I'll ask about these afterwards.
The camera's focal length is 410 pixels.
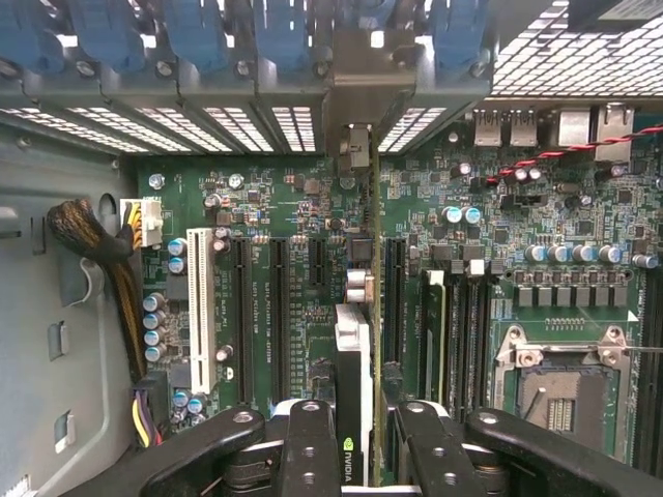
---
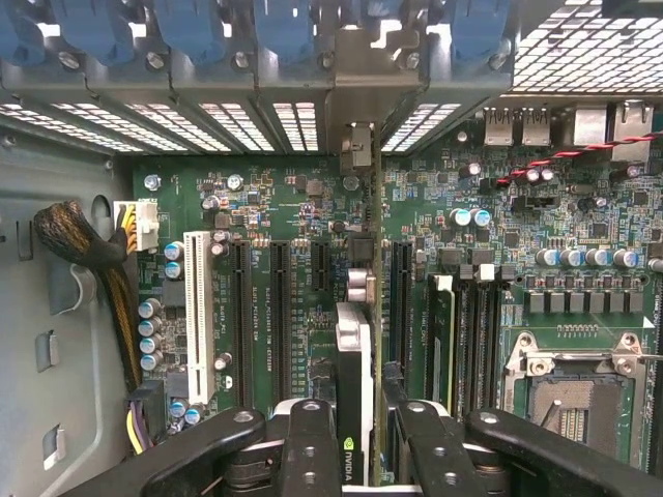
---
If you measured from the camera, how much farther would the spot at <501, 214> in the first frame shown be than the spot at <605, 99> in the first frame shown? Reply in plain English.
Relative to the spot at <605, 99> in the first frame shown, the spot at <501, 214> in the first frame shown is further back by 38 millimetres.
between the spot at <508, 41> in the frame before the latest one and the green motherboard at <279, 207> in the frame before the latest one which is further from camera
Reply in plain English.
Between the spot at <508, 41> in the frame before the latest one and the green motherboard at <279, 207> in the frame before the latest one, the object deeper in the scene is the green motherboard at <279, 207> in the frame before the latest one.
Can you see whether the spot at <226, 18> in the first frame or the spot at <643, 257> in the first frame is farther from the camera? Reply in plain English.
Between the spot at <226, 18> in the first frame and the spot at <643, 257> in the first frame, the more distant from the lens is the spot at <643, 257> in the first frame.
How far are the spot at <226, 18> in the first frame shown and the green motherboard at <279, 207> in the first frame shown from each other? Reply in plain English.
The distance from the spot at <226, 18> in the first frame shown to the green motherboard at <279, 207> in the first frame shown is 123 millimetres.
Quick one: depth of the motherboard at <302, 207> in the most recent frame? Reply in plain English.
The motherboard at <302, 207> in the most recent frame appears at a camera distance of 208 millimetres.
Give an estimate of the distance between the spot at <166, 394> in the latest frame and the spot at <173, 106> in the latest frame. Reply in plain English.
The spot at <166, 394> in the latest frame and the spot at <173, 106> in the latest frame sit about 156 millimetres from each other.
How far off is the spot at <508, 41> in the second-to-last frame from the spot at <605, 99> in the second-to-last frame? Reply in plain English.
Straight-line distance, the spot at <605, 99> in the second-to-last frame to the spot at <508, 41> in the second-to-last frame: 94 millimetres.
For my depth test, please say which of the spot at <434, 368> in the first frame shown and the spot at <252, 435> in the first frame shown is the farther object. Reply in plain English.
Between the spot at <434, 368> in the first frame shown and the spot at <252, 435> in the first frame shown, the greater distance from the camera belongs to the spot at <434, 368> in the first frame shown.
